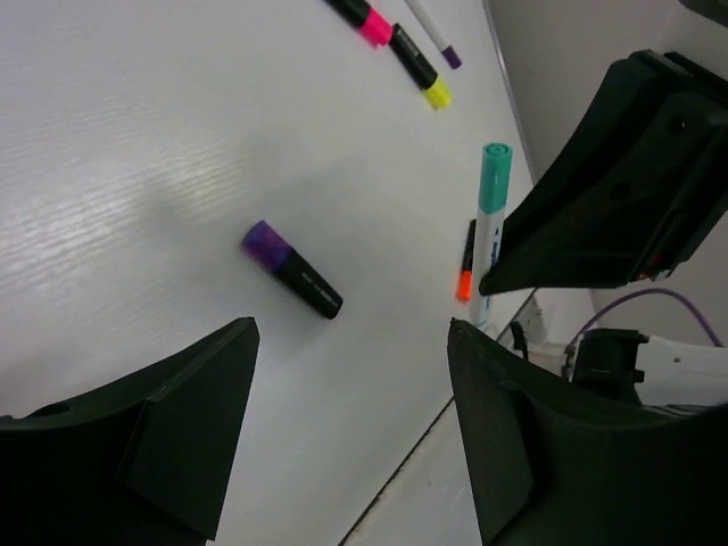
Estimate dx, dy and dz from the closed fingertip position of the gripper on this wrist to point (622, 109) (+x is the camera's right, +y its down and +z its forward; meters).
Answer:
(0.120, -0.091, 0.047)

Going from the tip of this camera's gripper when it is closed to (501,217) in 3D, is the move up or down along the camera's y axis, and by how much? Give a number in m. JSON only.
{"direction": "up", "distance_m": 0.044}

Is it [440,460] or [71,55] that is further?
[440,460]

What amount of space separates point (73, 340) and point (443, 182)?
0.405 meters

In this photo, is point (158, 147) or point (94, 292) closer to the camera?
point (94, 292)

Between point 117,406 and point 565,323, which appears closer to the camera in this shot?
point 117,406

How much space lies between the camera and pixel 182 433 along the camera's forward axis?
9.3cm

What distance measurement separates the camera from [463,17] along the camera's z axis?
0.582 m

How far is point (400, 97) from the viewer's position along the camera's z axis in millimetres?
482

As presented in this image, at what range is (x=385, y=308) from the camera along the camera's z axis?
1.471ft

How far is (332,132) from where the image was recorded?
0.411 meters

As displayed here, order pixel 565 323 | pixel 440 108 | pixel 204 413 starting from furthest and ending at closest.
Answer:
pixel 565 323
pixel 440 108
pixel 204 413

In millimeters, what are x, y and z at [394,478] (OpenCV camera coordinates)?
(26, 205, 445)

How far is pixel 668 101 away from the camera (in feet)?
0.586

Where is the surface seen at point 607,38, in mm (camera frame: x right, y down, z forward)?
(344, -338, 633)

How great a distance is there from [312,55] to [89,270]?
0.262m

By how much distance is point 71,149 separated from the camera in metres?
0.263

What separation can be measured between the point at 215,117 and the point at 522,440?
1.058 ft

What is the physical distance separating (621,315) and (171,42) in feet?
2.704

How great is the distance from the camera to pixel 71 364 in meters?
0.258

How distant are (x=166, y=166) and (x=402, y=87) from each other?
28.4cm

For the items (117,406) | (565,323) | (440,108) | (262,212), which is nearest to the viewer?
(117,406)

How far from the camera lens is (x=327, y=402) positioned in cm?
39.0

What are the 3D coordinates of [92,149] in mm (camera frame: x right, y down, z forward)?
(-169, -76, 272)

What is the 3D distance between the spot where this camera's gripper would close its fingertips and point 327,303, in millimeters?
234

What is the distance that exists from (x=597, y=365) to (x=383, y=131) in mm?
348

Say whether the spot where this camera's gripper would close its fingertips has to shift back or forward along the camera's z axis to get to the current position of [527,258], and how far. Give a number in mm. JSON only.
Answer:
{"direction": "forward", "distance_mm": 70}
